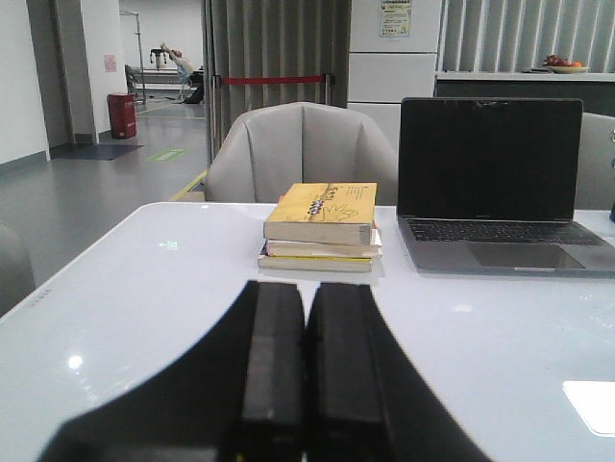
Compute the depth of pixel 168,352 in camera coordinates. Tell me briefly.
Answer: About 455 mm from the camera.
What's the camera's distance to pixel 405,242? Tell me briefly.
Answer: Looks like 717 mm.
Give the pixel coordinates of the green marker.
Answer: No green marker in view, so I can't say.
